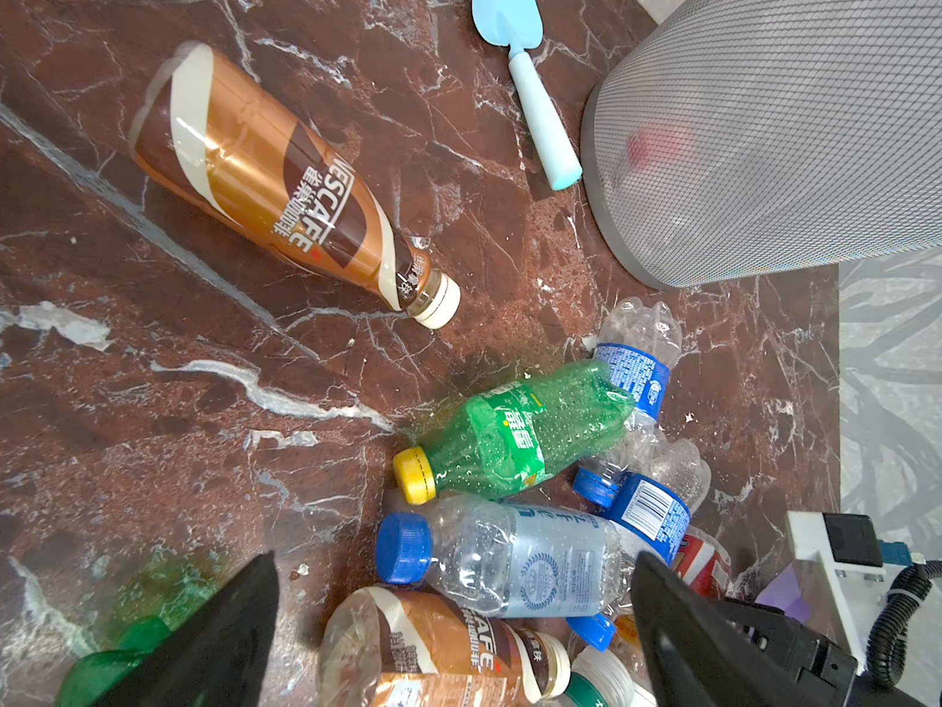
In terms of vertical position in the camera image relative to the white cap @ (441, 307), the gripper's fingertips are further down.
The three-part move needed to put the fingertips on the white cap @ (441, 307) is 0 in left, 0 in up and 6 in forward.
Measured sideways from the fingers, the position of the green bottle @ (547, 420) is 2 in right.
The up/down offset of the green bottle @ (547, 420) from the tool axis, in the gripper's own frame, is 2 in down.
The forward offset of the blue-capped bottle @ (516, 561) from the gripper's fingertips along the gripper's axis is 3 in.
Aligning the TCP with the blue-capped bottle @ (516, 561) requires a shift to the right.
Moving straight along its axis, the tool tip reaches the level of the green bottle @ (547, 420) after 5 in.
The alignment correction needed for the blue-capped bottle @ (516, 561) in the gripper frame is 1 in right and 4 in down.
